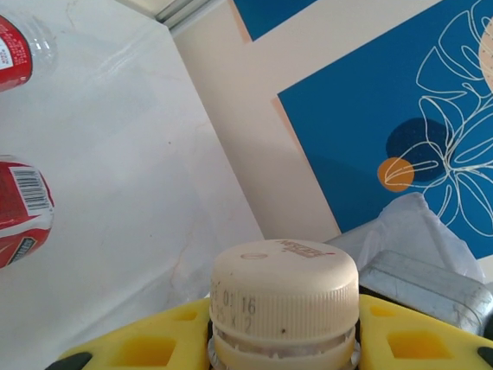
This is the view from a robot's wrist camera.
[request] Please, the length of the white label at (31, 188)?
A) 3.3 cm
B) 5.6 cm
C) 2.0 cm
[reply] A
[request] I need to know which of the white label at (31, 188) and the white cap at (285, 293) is farther from the camera.
A) the white label
B) the white cap
[reply] A
[request] Length of the straight line joining the white cap at (285, 293) and the white label at (31, 188)?
A) 4.1 cm
B) 7.3 cm
C) 12.8 cm
D) 22.4 cm
[reply] D
